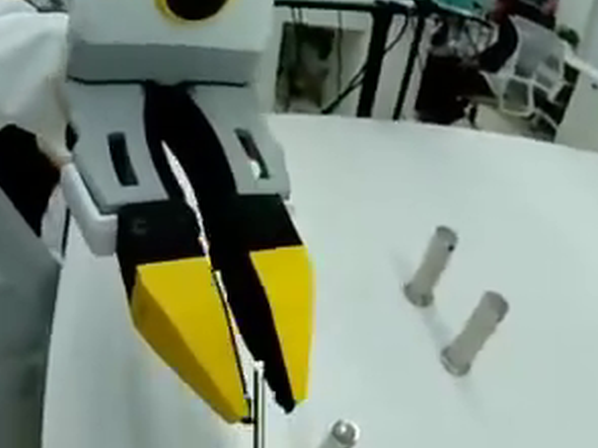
Report the depth value at the surface at (98, 296). Measure in cm. Answer: 28.0 cm.
Report the depth value at the surface at (155, 394). Measure in cm. Answer: 23.0 cm.
Report the depth value at the surface at (349, 384). Measure in cm. Answer: 26.1 cm.
